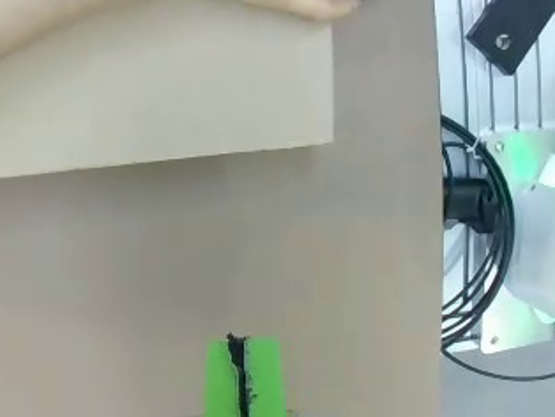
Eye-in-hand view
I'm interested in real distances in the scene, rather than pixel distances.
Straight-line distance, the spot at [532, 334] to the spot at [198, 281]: 414 mm.
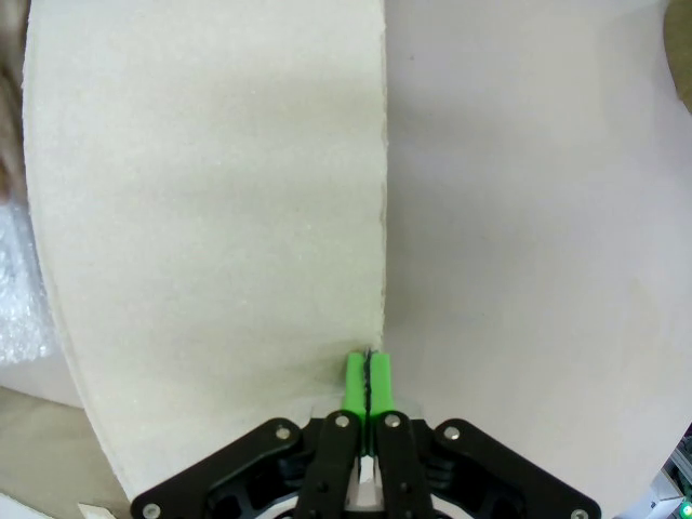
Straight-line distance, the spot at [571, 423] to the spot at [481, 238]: 175 mm.
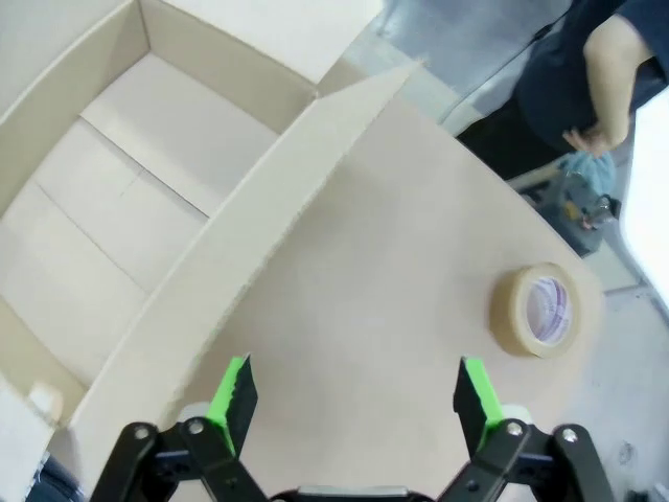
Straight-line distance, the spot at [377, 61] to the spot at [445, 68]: 363 mm.
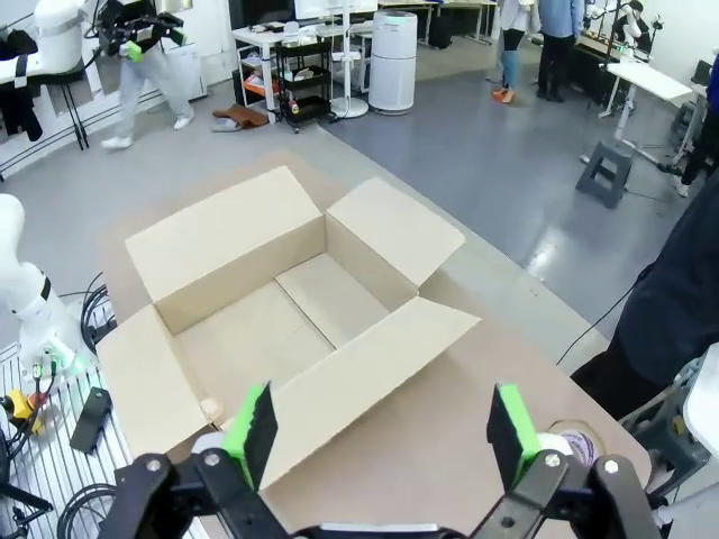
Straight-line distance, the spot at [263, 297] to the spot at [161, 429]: 331 mm.
